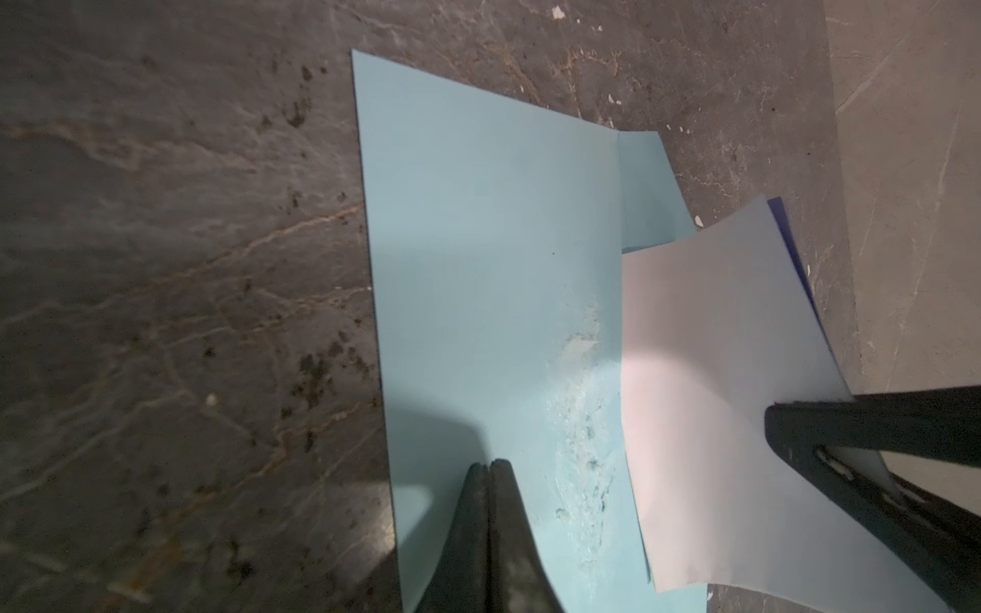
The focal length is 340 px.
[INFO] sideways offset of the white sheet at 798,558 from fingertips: 0.104 m right
